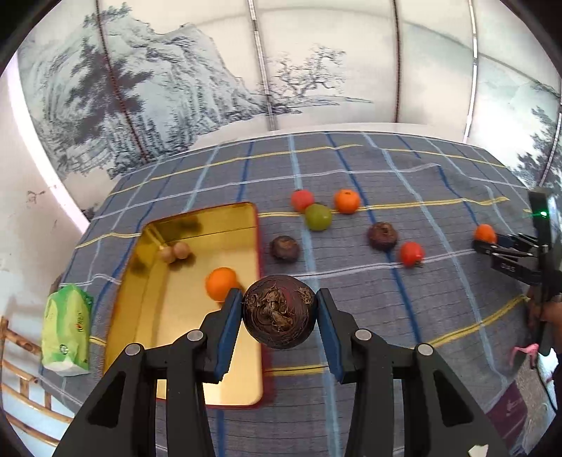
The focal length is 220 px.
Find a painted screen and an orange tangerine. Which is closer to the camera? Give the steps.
Painted screen: at (176, 88), depth ≈ 52.1 cm
Orange tangerine: at (221, 283), depth ≈ 21.9 cm
Compare the depths: 21.9 < 52.1
Answer: orange tangerine
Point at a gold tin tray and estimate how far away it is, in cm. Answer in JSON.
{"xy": [148, 309], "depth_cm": 23.7}
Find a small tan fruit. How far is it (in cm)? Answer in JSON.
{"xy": [182, 250], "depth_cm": 27.7}
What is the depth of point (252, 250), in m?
0.285
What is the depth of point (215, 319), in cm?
8.7
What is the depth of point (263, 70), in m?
0.548
